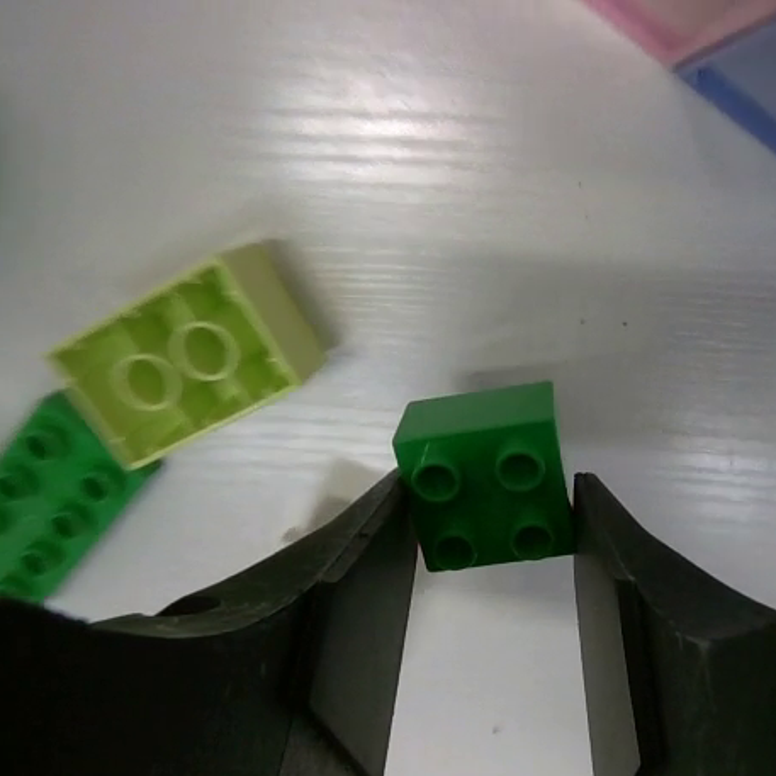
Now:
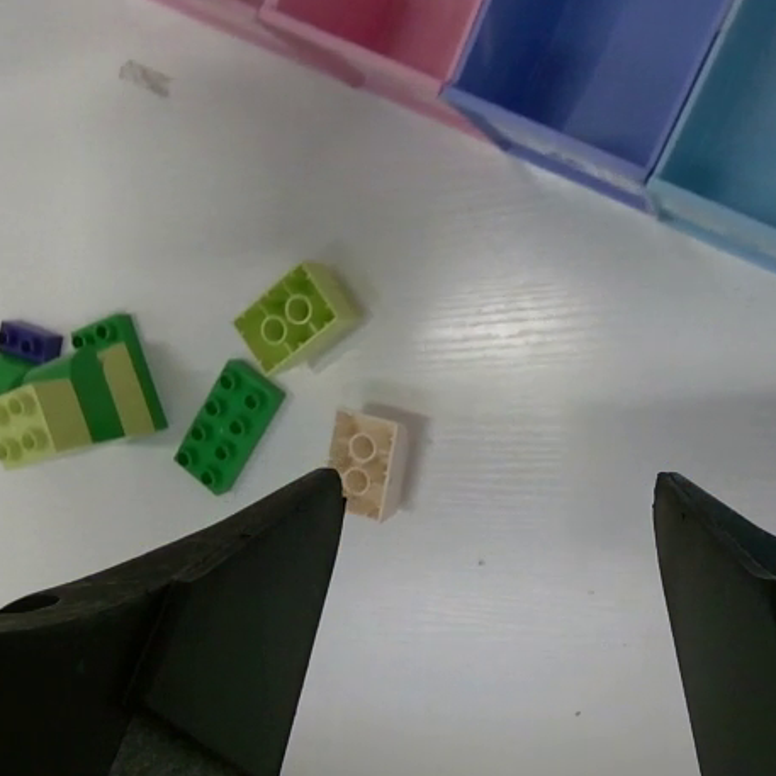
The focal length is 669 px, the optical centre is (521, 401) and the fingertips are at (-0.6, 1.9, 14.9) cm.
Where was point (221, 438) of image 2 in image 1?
[34, 539]
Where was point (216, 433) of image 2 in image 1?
[23, 529]
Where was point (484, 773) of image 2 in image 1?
out of view
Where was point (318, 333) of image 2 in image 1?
[253, 407]
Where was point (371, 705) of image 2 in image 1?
out of view
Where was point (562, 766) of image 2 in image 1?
out of view
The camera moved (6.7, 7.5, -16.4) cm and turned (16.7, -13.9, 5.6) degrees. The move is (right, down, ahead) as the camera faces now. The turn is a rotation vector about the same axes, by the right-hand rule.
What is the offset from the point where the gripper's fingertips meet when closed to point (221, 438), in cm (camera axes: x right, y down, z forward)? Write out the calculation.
In image 1: (34, 539)
Lens distortion: small
Corrected for the turn = (34, 539) rotated by (-16.7, 13.9, -5.6) degrees = (235, 767)
Shift in y = 767 - 438 = 329 px
Pixels from centre = 767 - 401 = 366 px
Depth = (focal length · move down - pixels from centre · move ahead) / shift = (669 · 7.5 - 366 · (-16.4)) / 329 = (5017.5 - (-6002.4)) / 329 = 11019.9 / 329 = 33.5 cm
Right of the camera = (x - centre x) · depth / focal length = (221 - 521) · 33.5 / 669 = -15.0 cm
Down from the camera = (y - centre y) · depth / focal length = (438 - 401) · 33.5 / 669 = 1.9 cm
Offset = (right, down, depth) - fingertips = (-15.0, 1.9, 33.5) - (-0.6, 1.9, 14.9) = (-14.4, 0.0, 18.6) cm
Would closing now pinch that exact spot? no
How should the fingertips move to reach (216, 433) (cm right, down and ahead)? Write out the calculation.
In image 1: (23, 529)
Lens distortion: small
Corrected for the turn = (23, 529) rotated by (-16.7, 13.9, -5.6) degrees = (226, 757)
Shift in y = 757 - 433 = 324 px
Pixels from centre = 757 - 401 = 356 px
Depth = (focal length · move down - pixels from centre · move ahead) / shift = (669 · 7.5 - 356 · (-16.4)) / 324 = (5017.5 - (-5838.4)) / 324 = 10855.9 / 324 = 33.5 cm
Right of the camera = (x - centre x) · depth / focal length = (216 - 521) · 33.5 / 669 = -15.3 cm
Down from the camera = (y - centre y) · depth / focal length = (433 - 401) · 33.5 / 669 = 1.6 cm
Offset = (right, down, depth) - fingertips = (-15.3, 1.6, 33.5) - (-0.6, 1.9, 14.9) = (-14.7, -0.3, 18.6) cm
Would closing now pinch that exact spot? no
